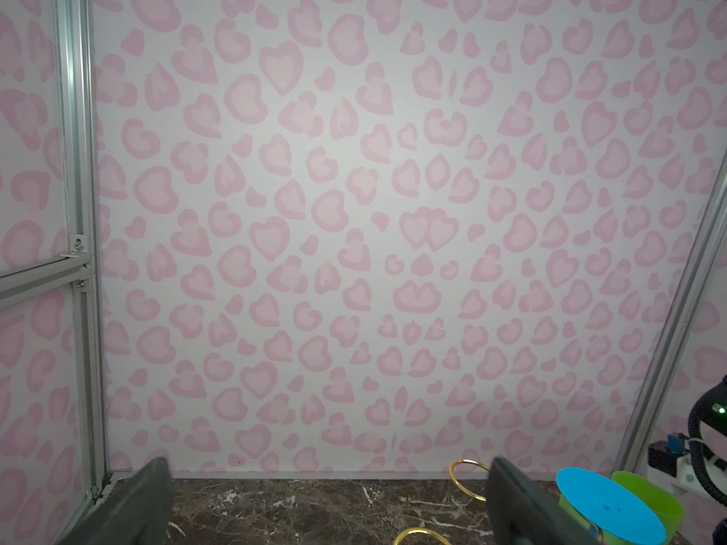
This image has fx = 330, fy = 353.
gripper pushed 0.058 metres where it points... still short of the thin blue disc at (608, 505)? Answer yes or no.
yes
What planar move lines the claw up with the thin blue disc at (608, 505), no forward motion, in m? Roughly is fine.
right 0.26 metres; down 0.21 metres
